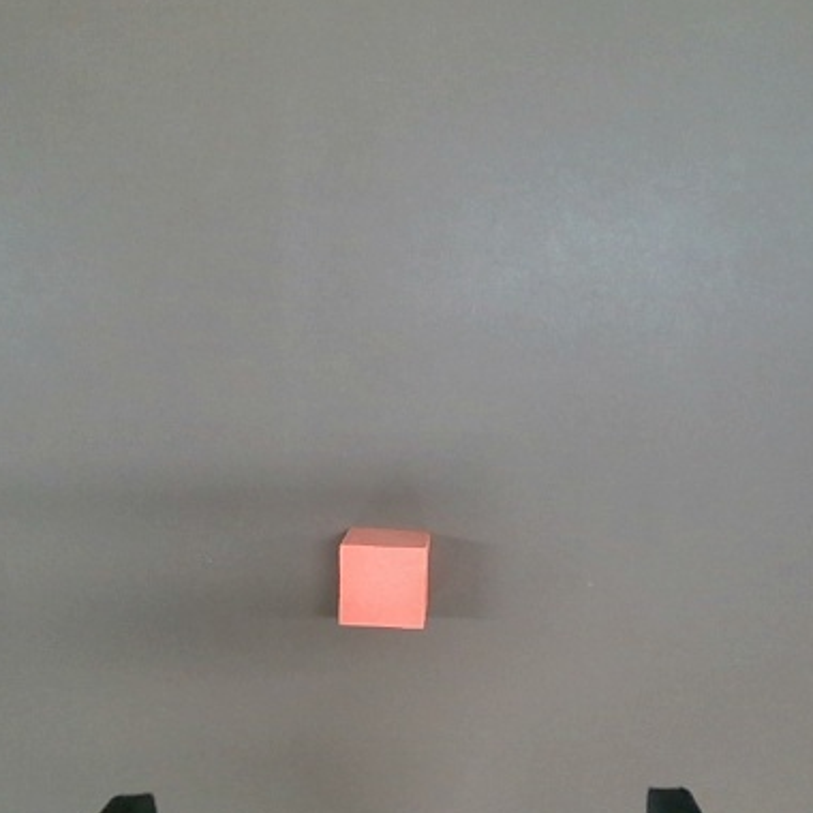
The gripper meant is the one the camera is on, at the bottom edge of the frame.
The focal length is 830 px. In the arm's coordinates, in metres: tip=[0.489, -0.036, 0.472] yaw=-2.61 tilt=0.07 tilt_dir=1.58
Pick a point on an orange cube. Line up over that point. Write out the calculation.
Orange cube: at (386, 578)
Spot straight below the gripper: (458, 474)
Offset right in the image ≈ -0.051 m
Offset up in the image ≈ -0.066 m
Image right, in the arm's axes = (cos(yaw), sin(yaw)) = (cos(-2.61), sin(-2.61)) = (-0.862, -0.507)
Image up, in the arm's axes = (-sin(yaw), cos(yaw)) = (0.507, -0.862)
Move = offset right * image right + offset up * image up = -0.051 * (-0.862, -0.507) + (-0.066) * (0.507, -0.862) = (0.010, 0.083) m
Target = tip + move = (0.489, -0.036) + (0.010, 0.083) = (0.499, 0.047) m
Length of the move = sqrt(0.010^2 + 0.083^2) = 0.084 m
Lined up to begin with (within 0.02 m)? 0.084 >= 0.02, so no
